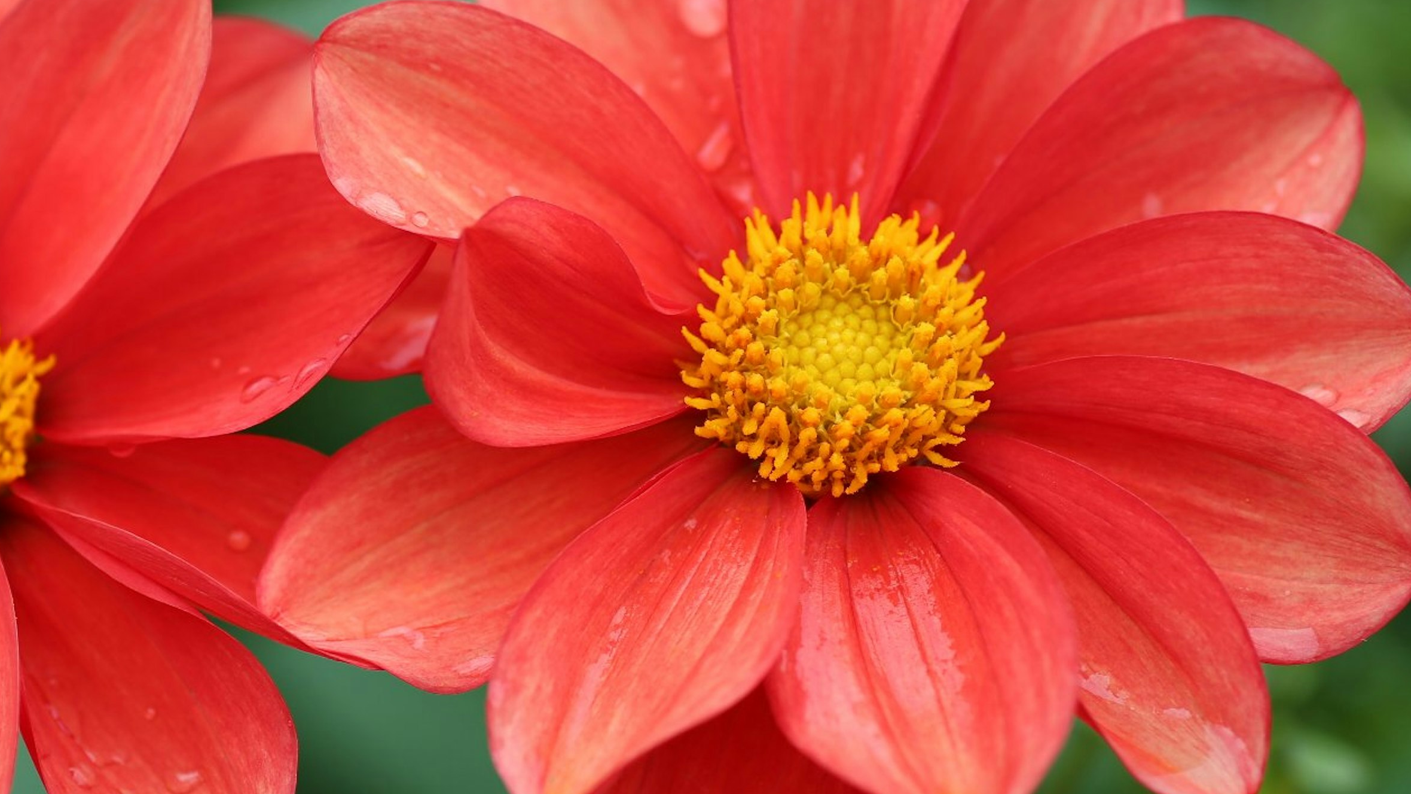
- What's the depth to the red dahlia flower seen at <850, 376>?
A) 0.054 metres
B) 0.396 metres
C) 0.104 metres
D) 0.203 metres
- D) 0.203 metres
- Taking 0.1 metres as the threshold, is the yellow disc floret seen at <838, 348> beyond it from the camera?
A) Yes
B) No
- A) Yes
- What distance is the red flower petal seen at <439, 541> from the camera at?
A) 0.195 metres
B) 0.027 metres
C) 0.101 metres
D) 0.052 metres
- A) 0.195 metres
- I want to know how far point <4, 368> is from the camera.
A) 0.209 metres
B) 0.098 metres
- A) 0.209 metres
- How far is the red flower petal seen at <439, 541> to the red dahlia flower seen at <850, 376>?
A) 0.032 metres
B) 0.016 metres
- A) 0.032 metres
